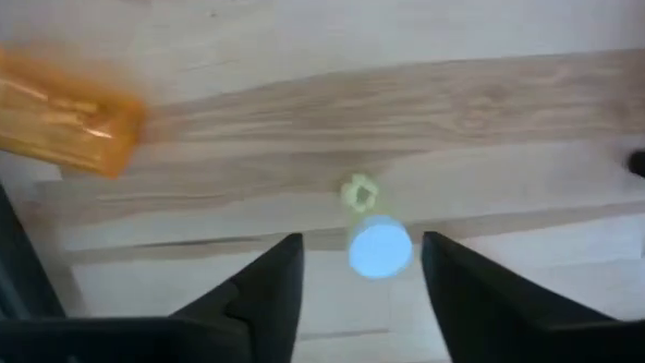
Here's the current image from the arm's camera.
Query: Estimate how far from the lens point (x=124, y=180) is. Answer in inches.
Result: approx. 7.4 inches
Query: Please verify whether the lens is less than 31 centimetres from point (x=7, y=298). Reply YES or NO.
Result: YES
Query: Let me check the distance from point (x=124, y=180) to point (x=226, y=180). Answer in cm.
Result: approx. 5.3 centimetres
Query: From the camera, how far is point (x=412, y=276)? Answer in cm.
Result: approx. 22.5 centimetres
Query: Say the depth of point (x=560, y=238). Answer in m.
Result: approx. 0.220 metres
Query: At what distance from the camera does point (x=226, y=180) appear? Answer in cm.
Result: approx. 19.2 centimetres
